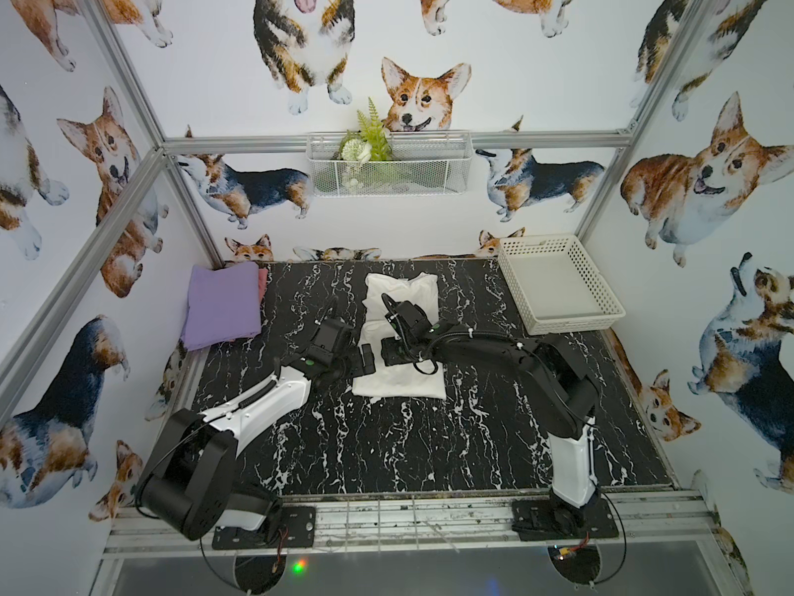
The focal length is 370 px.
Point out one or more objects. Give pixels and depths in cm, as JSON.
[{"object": "white plastic basket", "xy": [559, 288], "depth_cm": 112.4}, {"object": "artificial green fern plant", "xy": [367, 142], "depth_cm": 83.4}, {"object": "folded pink t-shirt", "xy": [262, 273], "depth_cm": 118.6}, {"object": "folded purple t-shirt", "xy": [224, 305], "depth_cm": 107.1}]
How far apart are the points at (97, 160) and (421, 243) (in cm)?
86.7
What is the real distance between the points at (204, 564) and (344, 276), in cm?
78.7
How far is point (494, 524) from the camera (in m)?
0.77
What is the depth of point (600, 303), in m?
1.10
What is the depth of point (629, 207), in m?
1.01
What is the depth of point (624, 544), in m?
0.70
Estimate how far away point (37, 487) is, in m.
0.59
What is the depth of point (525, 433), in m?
0.88
